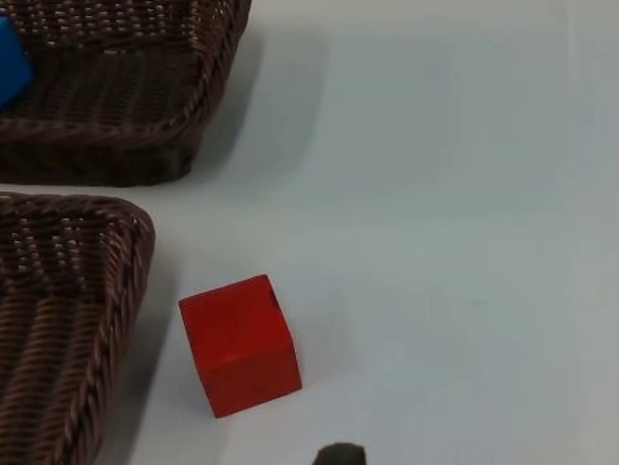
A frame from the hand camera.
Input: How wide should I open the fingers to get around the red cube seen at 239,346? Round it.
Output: 5cm
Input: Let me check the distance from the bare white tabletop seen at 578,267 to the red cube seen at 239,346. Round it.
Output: 21cm
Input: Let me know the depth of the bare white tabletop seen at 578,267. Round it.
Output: 50cm
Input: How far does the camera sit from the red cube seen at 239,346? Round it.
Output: 41cm
